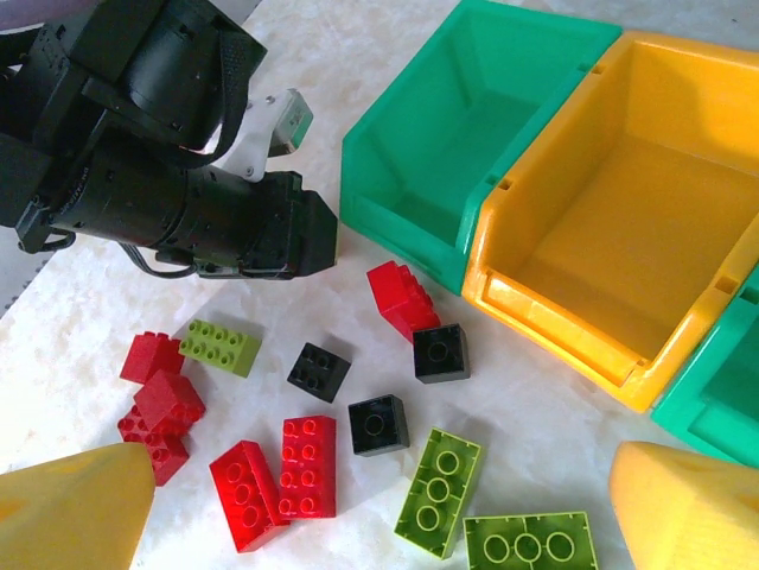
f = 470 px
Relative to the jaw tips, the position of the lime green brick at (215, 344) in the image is higher.
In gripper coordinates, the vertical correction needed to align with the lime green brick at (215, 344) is 13.0 cm down.
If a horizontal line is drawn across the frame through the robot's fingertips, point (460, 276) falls above it.
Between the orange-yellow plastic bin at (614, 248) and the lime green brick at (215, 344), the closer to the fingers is the orange-yellow plastic bin.
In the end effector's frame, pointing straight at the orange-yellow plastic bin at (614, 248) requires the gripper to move down.
